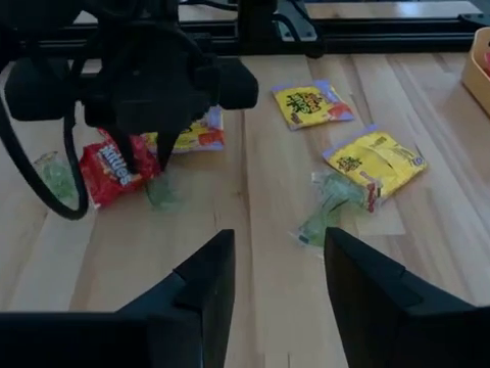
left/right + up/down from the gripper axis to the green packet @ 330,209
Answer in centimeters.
right 6.5 cm, then down 6.3 cm
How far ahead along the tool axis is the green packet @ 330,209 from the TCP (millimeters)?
163 mm
